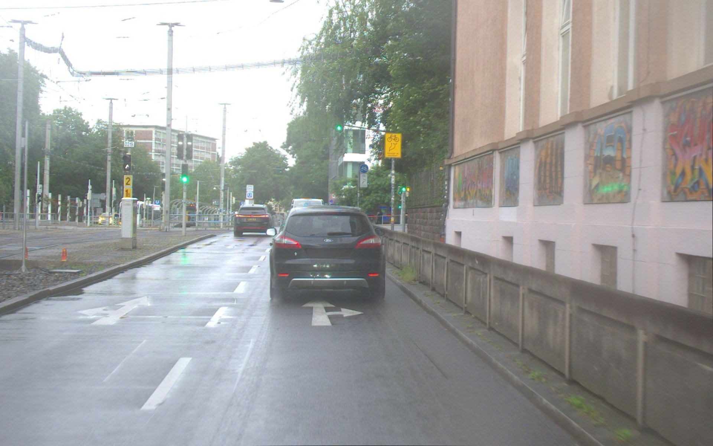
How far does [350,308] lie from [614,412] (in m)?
9.88

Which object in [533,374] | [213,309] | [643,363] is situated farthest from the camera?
[213,309]

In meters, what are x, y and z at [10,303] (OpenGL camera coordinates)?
(-4.62, -1.14, -17.14)

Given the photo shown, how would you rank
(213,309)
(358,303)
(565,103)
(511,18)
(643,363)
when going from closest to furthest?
(643,363), (213,309), (358,303), (565,103), (511,18)

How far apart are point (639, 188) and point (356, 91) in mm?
35299

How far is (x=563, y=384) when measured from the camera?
388 inches

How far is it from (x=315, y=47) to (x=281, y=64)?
8.20 metres

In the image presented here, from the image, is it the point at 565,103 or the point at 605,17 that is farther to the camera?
the point at 565,103

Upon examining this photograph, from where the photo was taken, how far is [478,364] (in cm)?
1197

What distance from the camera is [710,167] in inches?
531

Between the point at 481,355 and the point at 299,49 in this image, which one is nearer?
the point at 481,355

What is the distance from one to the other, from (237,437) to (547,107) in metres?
16.1

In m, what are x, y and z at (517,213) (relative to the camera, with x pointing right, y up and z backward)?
(3.40, 0.11, -26.52)

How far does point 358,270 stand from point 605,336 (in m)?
10.0

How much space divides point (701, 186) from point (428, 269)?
31.0 ft

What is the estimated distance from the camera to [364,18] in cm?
5487

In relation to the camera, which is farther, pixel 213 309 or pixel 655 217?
pixel 213 309

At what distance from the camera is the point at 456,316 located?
15.8 metres

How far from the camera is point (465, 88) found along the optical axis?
3589 cm

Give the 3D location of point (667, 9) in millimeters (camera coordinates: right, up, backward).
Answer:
(3735, 2467, -15156)

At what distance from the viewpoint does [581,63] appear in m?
22.2

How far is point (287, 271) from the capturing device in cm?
1882

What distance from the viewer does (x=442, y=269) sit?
20.4m
